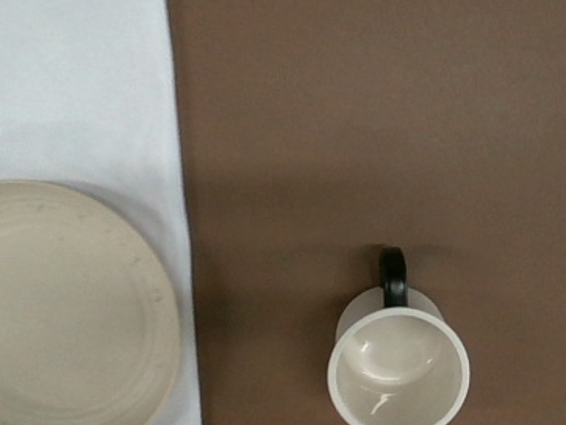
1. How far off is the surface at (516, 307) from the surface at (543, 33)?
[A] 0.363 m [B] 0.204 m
[B] 0.204 m
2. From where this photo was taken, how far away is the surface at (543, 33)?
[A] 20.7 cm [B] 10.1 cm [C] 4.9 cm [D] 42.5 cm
[D] 42.5 cm
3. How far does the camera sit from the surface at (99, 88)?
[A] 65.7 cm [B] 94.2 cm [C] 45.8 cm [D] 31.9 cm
[C] 45.8 cm
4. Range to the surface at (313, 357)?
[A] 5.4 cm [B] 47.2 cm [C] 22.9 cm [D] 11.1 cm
[B] 47.2 cm
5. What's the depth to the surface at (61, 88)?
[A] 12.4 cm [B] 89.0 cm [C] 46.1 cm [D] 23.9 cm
[C] 46.1 cm
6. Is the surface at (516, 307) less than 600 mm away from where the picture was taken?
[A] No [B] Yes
[B] Yes
